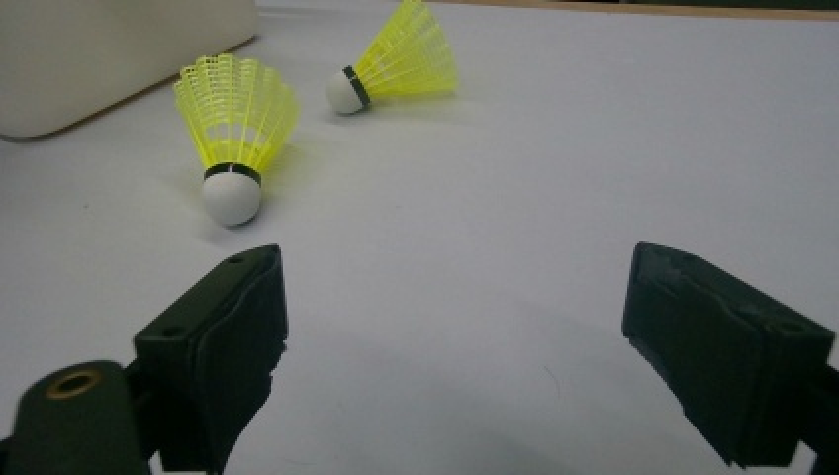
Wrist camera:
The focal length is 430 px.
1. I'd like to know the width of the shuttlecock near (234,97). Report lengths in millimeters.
54
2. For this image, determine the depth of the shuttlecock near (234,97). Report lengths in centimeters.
21.7
